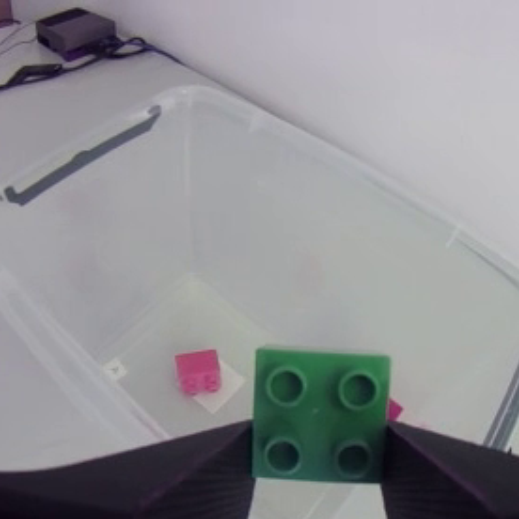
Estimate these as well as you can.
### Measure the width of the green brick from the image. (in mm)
approx. 31 mm

